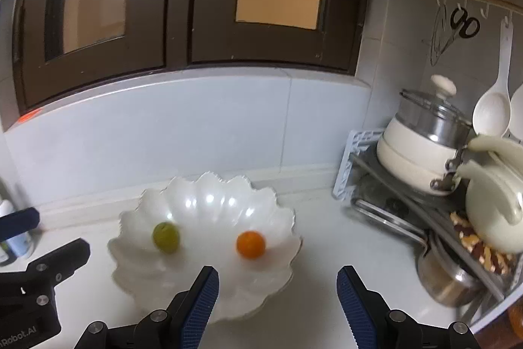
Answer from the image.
The straight-line distance between the white bowl at (210, 210) and the green fruit at (166, 236) is 10.9 centimeters.
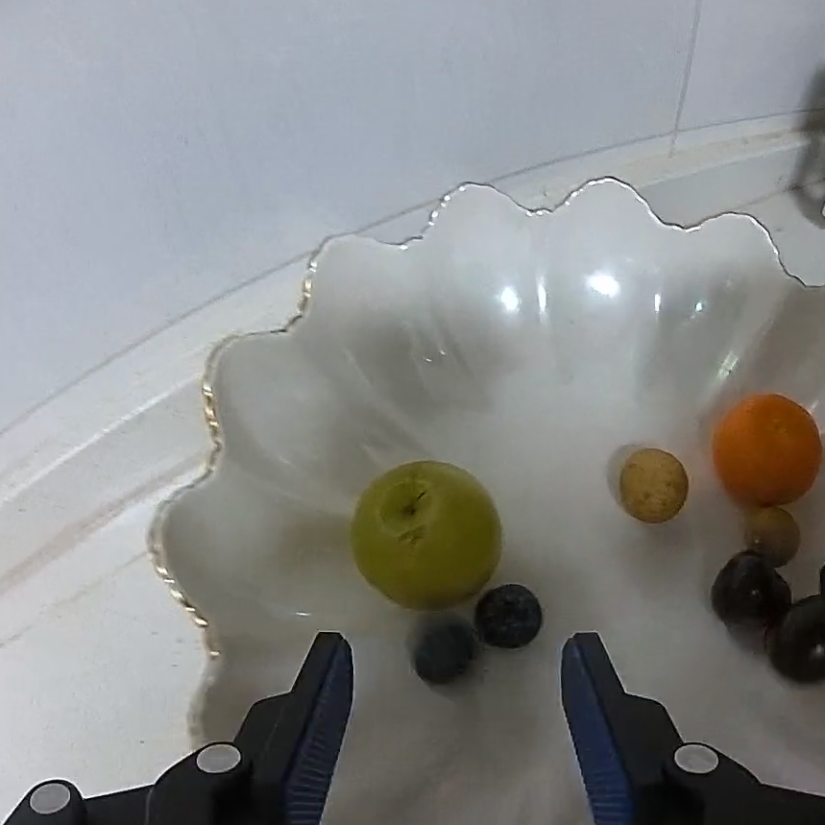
The straight-line distance between the green fruit at (427, 523) and the white scalloped porcelain bowl at (519, 346) is 10.8 centimeters.
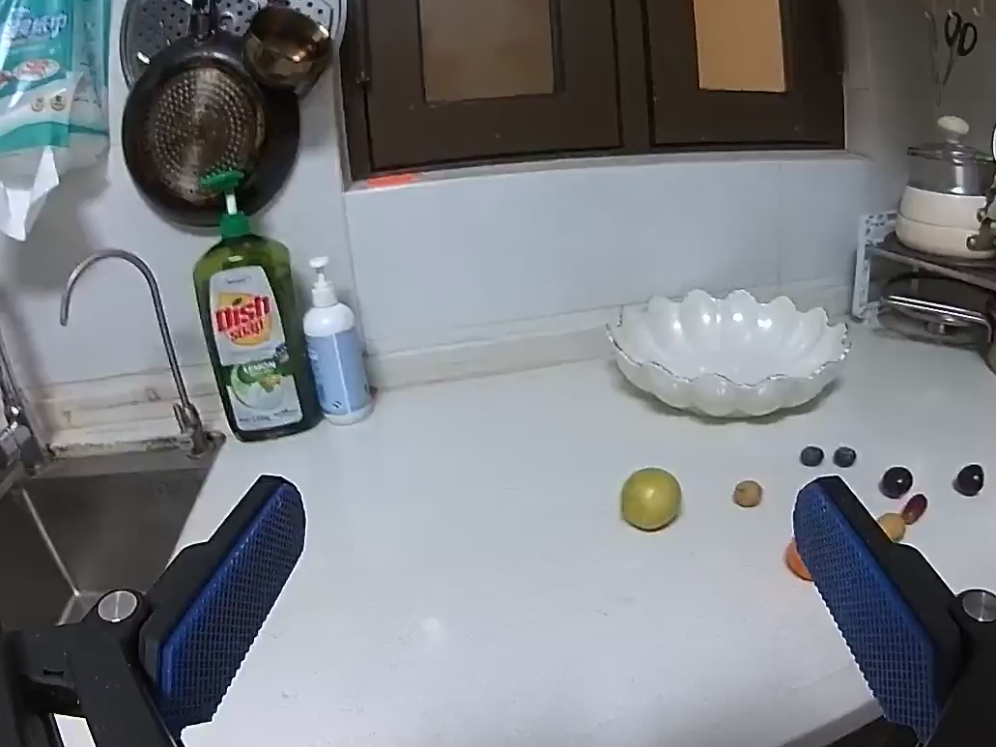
The straight-line distance between the yellow-green fruit at (649, 498) and the green bottle at (252, 323) is 42.8 centimeters.
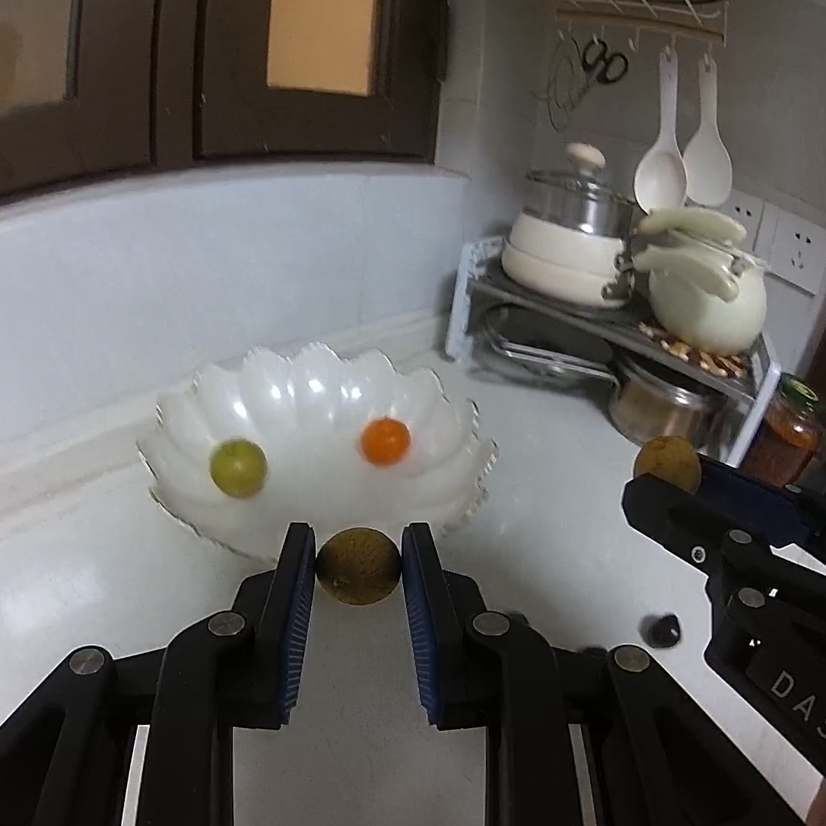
The straight-line distance between the white scalloped bowl at (306, 406) and the green fruit at (238, 462) is 13.1 centimeters.
